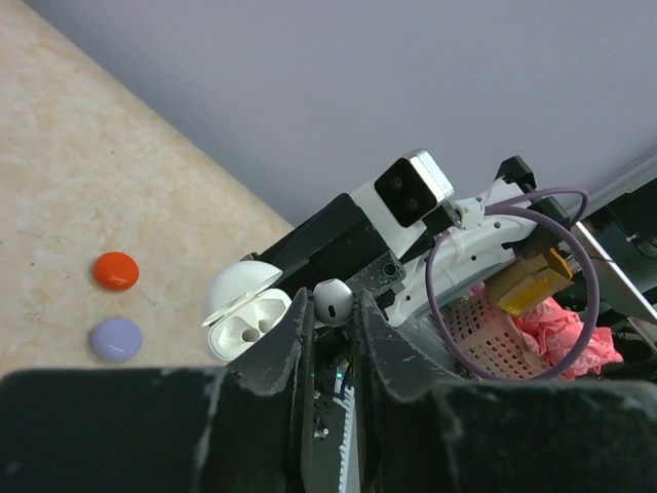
**What distance separates the surface at x=154, y=38 from the camera? Reply in plain English.**
The camera is separated from the surface at x=154, y=38 by 710 mm.

**What's the 3D distance the surface at x=319, y=251 to the surface at x=161, y=87? Reply in plain English.**
The surface at x=319, y=251 and the surface at x=161, y=87 are 649 mm apart.

**The surface at x=503, y=32 or the surface at x=608, y=333, which one's closer? Reply in plain English.**
For the surface at x=608, y=333 versus the surface at x=503, y=32, closer to the camera is the surface at x=503, y=32.

**How far is it from the surface at x=453, y=303 over to the surface at x=154, y=38? Reply in plain English.**
Measured point to point, the surface at x=453, y=303 and the surface at x=154, y=38 are 909 mm apart.

**How far away does the surface at x=161, y=87 sit from the point where this was shot? Reply in plain English.**
Looking through the camera, the surface at x=161, y=87 is about 755 mm away.

**does the surface at x=150, y=115 sit closer to the lens than the surface at x=453, y=303 does**
yep

**Tell me the distance between the surface at x=150, y=115 and the surface at x=608, y=333. Reply in plain English.**
A straight line from the surface at x=150, y=115 to the surface at x=608, y=333 would be 1022 mm long.

**Depth reading at the surface at x=319, y=251? Reply in plain English.**
The distance from the camera to the surface at x=319, y=251 comes out to 277 mm.

